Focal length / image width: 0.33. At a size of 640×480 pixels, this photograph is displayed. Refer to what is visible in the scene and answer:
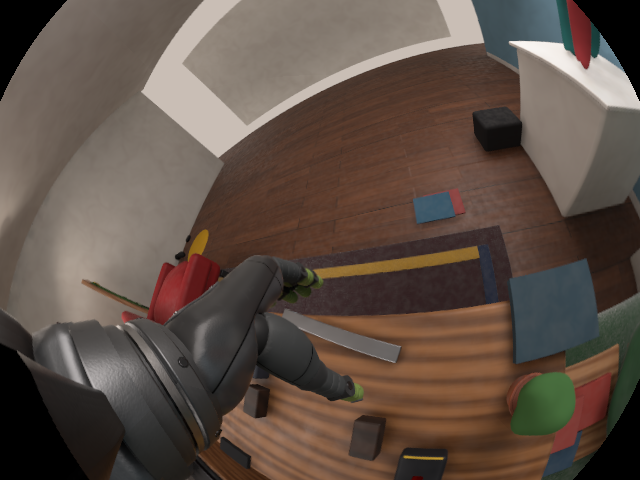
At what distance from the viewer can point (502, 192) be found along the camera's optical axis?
1.05 m

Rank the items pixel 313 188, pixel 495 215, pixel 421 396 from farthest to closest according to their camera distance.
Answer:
pixel 313 188 > pixel 495 215 > pixel 421 396

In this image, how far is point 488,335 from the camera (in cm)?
30.3

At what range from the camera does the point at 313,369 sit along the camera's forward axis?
0.10m

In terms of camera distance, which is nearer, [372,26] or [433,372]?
[433,372]

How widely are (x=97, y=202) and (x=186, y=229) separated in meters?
2.08

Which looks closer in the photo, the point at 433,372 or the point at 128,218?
the point at 433,372

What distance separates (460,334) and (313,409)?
1.312ft

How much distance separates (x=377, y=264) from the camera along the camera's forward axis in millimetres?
1353

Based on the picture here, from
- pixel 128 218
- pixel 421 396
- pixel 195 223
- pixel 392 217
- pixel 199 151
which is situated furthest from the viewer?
pixel 199 151

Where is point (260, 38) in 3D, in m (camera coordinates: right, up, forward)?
(-1.491, 5.051, 3.381)

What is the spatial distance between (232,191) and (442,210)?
3359mm

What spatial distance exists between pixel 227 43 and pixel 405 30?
4468 mm

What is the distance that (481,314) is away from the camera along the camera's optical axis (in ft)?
1.09

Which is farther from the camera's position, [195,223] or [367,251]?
[195,223]

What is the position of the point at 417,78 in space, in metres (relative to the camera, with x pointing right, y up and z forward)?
(1.456, 2.412, 2.245)

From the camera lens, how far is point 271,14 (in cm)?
278.6

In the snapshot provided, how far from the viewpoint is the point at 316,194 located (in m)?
2.10

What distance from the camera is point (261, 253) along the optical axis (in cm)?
213.5

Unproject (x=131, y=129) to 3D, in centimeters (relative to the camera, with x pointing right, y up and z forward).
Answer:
(-398.8, 233.8, 271.3)

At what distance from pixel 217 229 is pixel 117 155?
2837 mm

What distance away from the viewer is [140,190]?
9.849ft

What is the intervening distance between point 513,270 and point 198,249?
3.97 m
